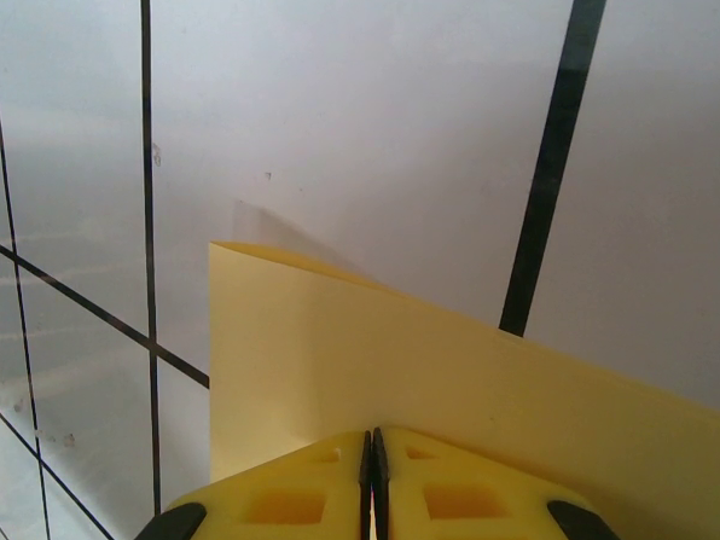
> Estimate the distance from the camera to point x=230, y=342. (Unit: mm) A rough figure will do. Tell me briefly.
114 mm from the camera.
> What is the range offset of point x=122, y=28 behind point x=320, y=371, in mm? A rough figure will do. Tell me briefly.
By about 23 mm.
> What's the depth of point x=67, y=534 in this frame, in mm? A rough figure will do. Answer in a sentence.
The camera is 221 mm from point x=67, y=534.
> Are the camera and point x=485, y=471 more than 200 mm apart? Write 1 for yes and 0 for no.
0
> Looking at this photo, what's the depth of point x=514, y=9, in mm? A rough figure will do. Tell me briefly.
65 mm from the camera.
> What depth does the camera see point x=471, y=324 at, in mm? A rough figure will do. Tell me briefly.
Close to 76 mm.
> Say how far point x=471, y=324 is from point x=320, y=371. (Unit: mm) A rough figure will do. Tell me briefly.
Straight line: 35 mm.
